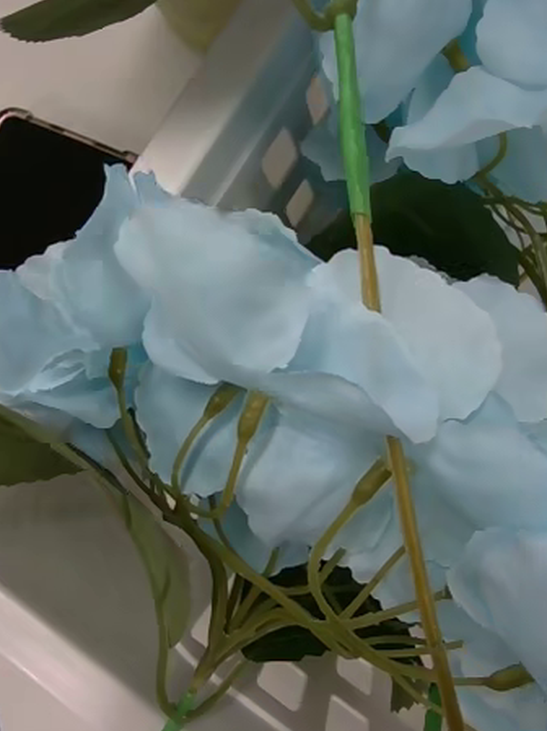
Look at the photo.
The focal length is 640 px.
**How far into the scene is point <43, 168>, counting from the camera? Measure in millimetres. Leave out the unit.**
293

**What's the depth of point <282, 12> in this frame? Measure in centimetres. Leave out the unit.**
17.5

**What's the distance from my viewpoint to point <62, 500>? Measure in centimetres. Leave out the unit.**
21.2

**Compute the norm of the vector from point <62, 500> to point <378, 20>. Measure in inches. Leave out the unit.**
6.6

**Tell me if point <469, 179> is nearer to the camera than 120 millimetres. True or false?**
false

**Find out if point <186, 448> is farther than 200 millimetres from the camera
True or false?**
false

